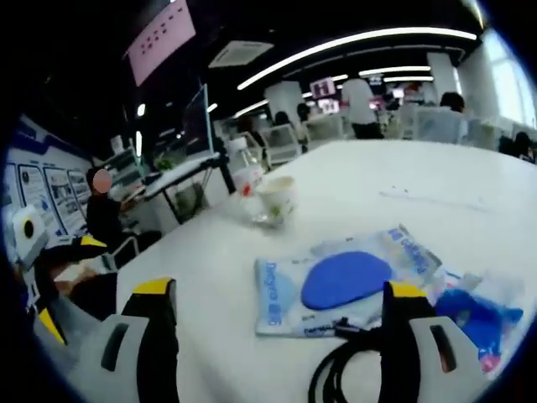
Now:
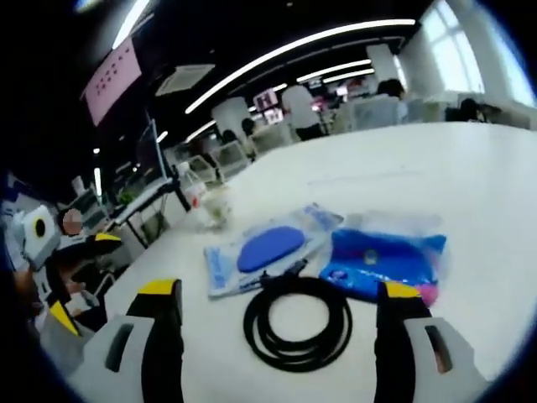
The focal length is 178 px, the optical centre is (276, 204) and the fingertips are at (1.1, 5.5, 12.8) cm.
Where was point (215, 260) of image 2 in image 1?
[270, 282]
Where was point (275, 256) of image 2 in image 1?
[356, 296]
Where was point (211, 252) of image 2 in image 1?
[266, 268]
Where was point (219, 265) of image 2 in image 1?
[275, 290]
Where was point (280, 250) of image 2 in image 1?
[363, 289]
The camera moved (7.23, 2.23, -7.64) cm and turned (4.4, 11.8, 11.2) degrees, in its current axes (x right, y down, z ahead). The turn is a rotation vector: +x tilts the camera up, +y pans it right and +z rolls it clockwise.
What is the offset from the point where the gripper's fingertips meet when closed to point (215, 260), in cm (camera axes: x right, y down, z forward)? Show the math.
In image 1: (270, 282)
Lens distortion: small
Without the rotation = (270, 282) rotated by (-4.4, -11.8, -11.2) degrees = (250, 304)
Shift in y = 304 − 260 = 44 px
Pixels from centre = 304 − 204 = 100 px
Depth = (focal length × move down − pixels from centre × move ahead) ÷ shift = (178 × 2.23 − 100 × (-7.64)) ÷ 44 = (396.94 − (-764)) ÷ 44 = 1160.94 ÷ 44 = 26.4 cm
Right of the camera ≈ -9.9 cm
Down from the camera ≈ 9.0 cm
From the fingertips = (right, down, depth) − fingertips = (-9.9, 9.0, 26.4) − (1.1, 5.5, 12.8) = (-11.0, 3.5, 13.6) cm
Between the fingers? no
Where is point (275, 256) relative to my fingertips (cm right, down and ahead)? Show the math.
In image 1: (356, 296)
Lens distortion: too large to triangulate
Depth ≈ 24.4 cm
Right of the camera ≈ -0.2 cm
Down from the camera ≈ 7.3 cm
From the fingertips = (right, down, depth) − fingertips = (-0.2, 7.3, 24.4) − (1.1, 5.5, 12.8) = (-1.3, 1.8, 11.6) cm
Between the fingers? no
